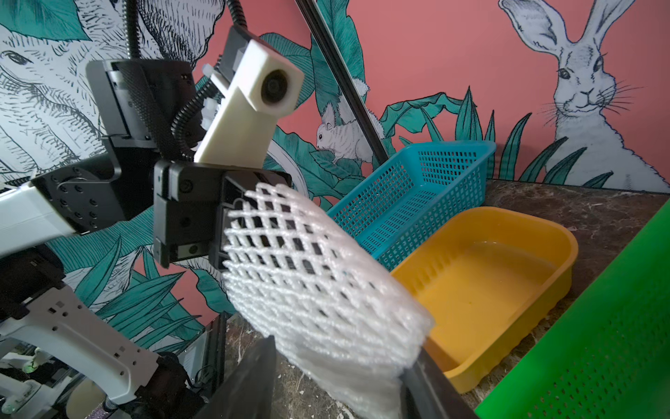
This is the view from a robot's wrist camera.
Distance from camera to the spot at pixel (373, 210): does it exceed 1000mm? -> No
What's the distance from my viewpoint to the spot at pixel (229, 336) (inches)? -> Close to 24.7in.
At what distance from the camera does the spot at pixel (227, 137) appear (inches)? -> 6.3in, roughly.
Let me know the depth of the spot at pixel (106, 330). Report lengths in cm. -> That's 37.3cm.
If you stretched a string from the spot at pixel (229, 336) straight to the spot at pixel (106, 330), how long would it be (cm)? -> ~29.8cm
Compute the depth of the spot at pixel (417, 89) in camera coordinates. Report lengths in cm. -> It's about 56.4cm away.
